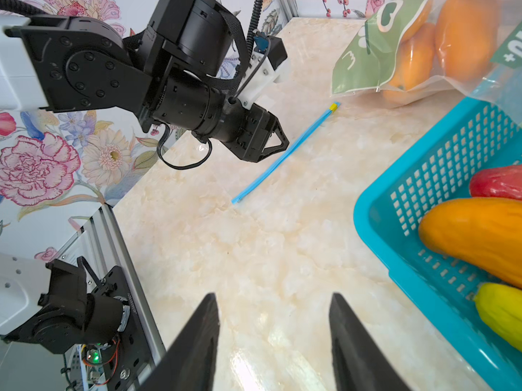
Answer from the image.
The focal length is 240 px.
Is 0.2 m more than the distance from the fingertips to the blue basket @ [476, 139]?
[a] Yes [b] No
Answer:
[b] No
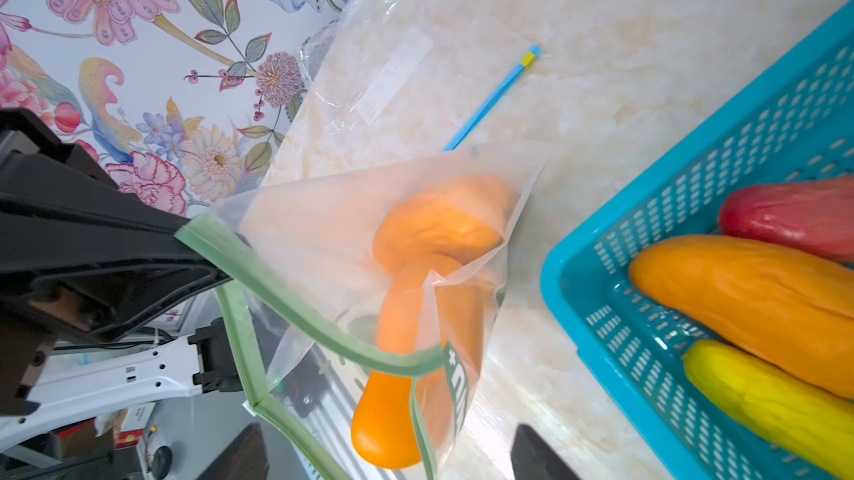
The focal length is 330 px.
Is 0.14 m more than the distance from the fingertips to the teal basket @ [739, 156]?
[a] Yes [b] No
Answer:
[b] No
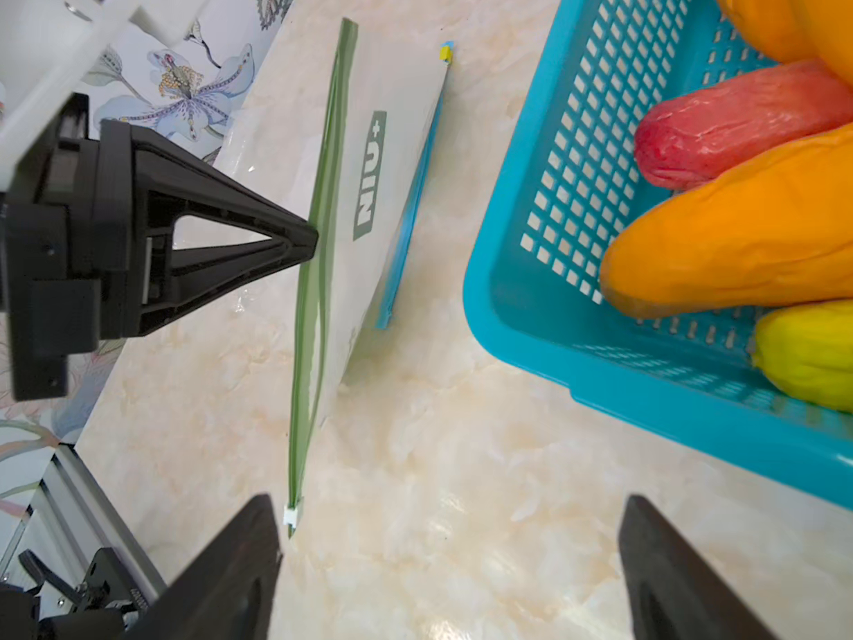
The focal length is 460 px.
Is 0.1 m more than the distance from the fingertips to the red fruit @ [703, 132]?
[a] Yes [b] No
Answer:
[b] No
